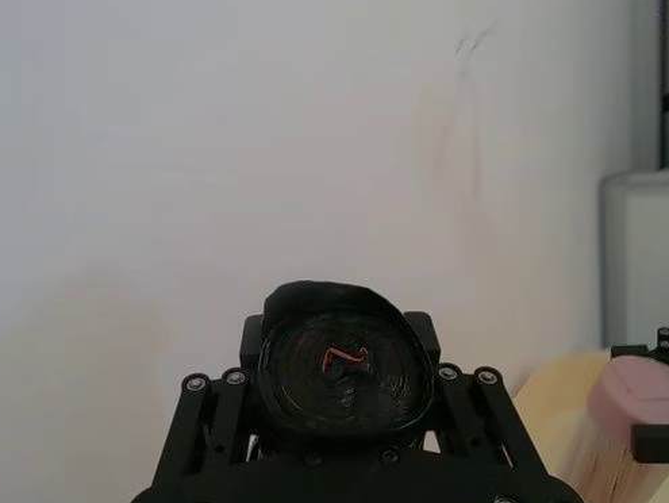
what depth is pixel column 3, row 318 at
183 mm
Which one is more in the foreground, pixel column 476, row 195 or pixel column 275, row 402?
pixel column 275, row 402
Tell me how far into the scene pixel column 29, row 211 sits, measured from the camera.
190 mm
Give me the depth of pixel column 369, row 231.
371 mm
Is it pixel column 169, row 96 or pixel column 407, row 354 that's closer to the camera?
pixel column 407, row 354
